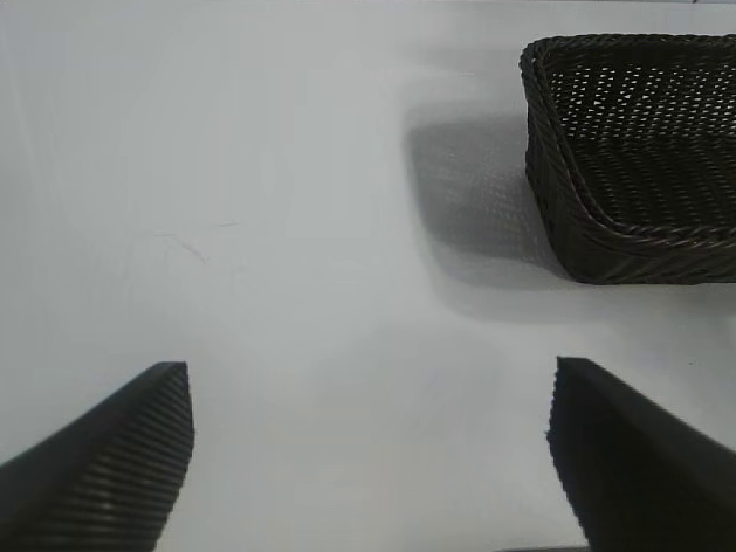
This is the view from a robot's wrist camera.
The spot at pixel (x=348, y=158) — depth (meters)? Estimated at 0.503 m.
The spot at pixel (x=148, y=36) is how far from the camera (meters)? It's roughly 0.588 m from the lens.
which is nearer, the spot at pixel (x=71, y=287) or the spot at pixel (x=180, y=393) The spot at pixel (x=180, y=393) is the nearer one.
What is the true 3D distance from the spot at pixel (x=180, y=393) to the spot at pixel (x=71, y=287) (meters)? Best guess: 0.337 m.
What's the z-distance of the spot at pixel (x=697, y=526) from the camera (meters)? Its depth is about 0.076 m.
What's the distance to the spot at pixel (x=669, y=202) from the camera position (meters)? Looks like 0.473 m.
Please tell me the depth of the spot at pixel (x=681, y=532) as seen from the camera. I need it in meters. Its depth is about 0.080 m.
I need the actual distance from the spot at pixel (x=348, y=158) to the spot at pixel (x=148, y=36), not the on-screen one. I need it in meters. Approximately 0.253 m.
